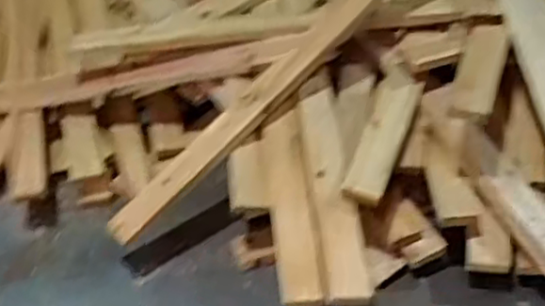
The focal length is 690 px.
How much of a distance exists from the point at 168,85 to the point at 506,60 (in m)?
0.404

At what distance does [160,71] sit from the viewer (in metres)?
0.858

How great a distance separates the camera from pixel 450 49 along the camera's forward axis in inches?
31.19

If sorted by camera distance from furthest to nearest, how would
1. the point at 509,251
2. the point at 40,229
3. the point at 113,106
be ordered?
the point at 113,106, the point at 40,229, the point at 509,251

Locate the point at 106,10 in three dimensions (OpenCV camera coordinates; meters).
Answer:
(-0.261, -0.223, 1.073)

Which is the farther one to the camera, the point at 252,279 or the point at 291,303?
the point at 252,279

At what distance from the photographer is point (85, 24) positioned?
3.709ft

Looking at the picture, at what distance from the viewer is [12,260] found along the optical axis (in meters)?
0.767

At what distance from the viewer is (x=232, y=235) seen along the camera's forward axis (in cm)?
77.8

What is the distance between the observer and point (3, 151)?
0.813m

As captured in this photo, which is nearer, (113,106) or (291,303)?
(291,303)

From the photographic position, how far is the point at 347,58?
0.830m

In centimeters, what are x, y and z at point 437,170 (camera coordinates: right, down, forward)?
(18.7, 2.1, 79.6)

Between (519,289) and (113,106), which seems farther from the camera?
(113,106)

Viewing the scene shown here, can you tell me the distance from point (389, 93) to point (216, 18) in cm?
23.7

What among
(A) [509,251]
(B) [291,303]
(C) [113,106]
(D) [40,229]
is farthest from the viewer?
(C) [113,106]

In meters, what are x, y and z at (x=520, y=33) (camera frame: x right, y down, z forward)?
(0.275, -0.133, 0.784)

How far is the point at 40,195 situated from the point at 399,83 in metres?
0.427

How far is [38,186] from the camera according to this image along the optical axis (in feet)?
2.558

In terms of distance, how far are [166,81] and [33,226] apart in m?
0.243

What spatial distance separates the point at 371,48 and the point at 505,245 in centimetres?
28.3

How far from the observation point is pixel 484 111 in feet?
2.244

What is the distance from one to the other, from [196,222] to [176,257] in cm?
6.4
